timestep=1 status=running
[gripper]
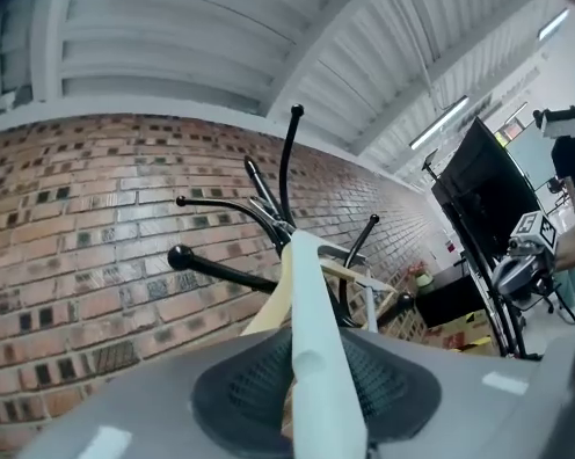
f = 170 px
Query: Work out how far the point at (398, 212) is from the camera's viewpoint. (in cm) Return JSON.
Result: {"estimate_cm": 183.3}
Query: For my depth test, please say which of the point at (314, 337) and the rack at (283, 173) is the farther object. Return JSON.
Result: {"estimate": "rack at (283, 173)"}
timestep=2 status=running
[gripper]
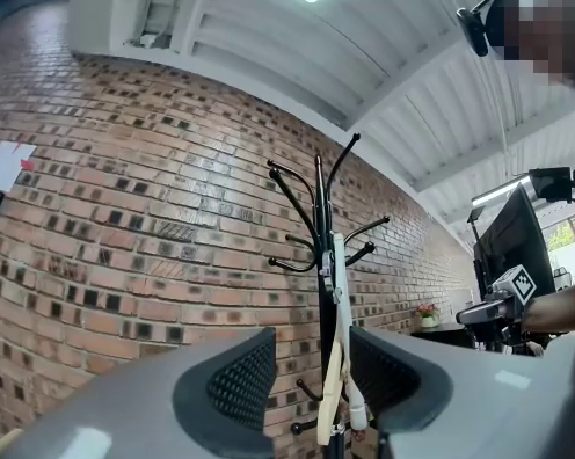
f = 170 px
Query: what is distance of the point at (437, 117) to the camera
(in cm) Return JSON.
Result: {"estimate_cm": 126.5}
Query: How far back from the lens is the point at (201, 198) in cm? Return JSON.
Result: {"estimate_cm": 60.5}
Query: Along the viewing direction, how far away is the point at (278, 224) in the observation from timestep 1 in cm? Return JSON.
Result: {"estimate_cm": 30.2}
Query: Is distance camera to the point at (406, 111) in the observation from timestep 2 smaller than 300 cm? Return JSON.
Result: {"estimate": true}
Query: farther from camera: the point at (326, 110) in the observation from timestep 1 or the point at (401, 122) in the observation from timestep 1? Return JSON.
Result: {"estimate": "point at (401, 122) in the observation from timestep 1"}
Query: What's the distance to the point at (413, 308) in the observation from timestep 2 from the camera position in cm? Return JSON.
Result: {"estimate_cm": 100.5}
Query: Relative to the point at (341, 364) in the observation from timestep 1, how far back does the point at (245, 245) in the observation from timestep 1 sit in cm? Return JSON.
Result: {"estimate_cm": 50.0}
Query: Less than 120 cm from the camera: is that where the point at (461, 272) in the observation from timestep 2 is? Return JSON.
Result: {"estimate": false}
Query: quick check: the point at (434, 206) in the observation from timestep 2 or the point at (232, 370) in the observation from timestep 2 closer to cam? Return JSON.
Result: {"estimate": "point at (232, 370) in the observation from timestep 2"}
